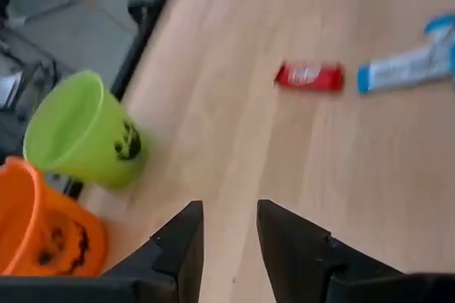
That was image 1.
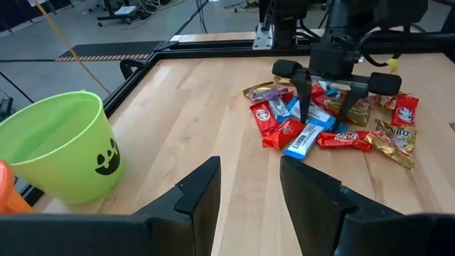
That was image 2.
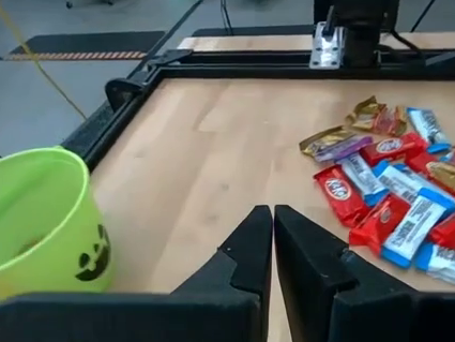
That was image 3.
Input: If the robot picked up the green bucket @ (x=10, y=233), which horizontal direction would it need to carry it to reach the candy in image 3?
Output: right
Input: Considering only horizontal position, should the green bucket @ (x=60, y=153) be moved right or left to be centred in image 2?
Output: right
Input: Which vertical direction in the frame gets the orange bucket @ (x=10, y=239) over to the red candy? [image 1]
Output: up
